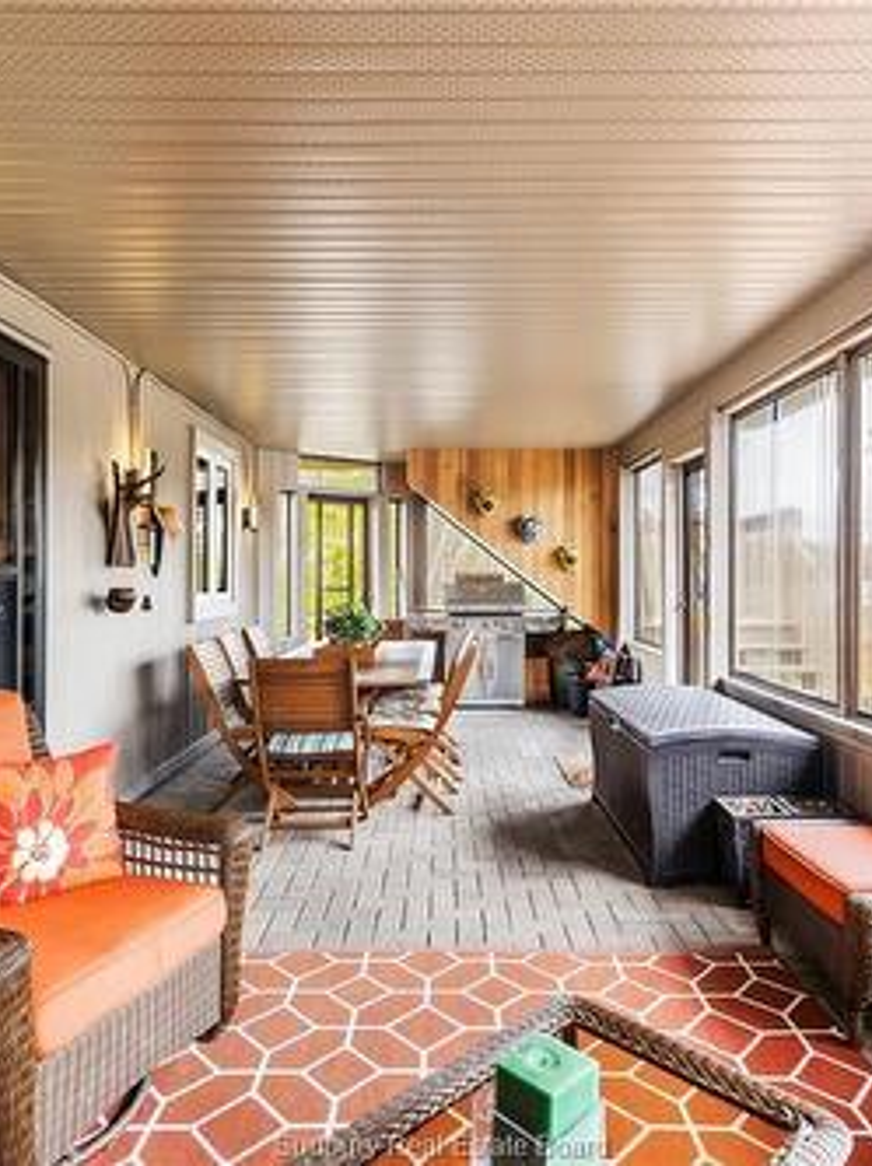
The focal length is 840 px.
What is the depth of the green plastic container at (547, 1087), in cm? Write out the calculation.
Endpoints: (547, 1034), (547, 1142)
Real size ≈ 14.4 cm
Apparent size = 1142 − 1034 = 108 px
Depth = focal length × real size / apparent size = 840 × 14.4 / 108 = 112.0 cm
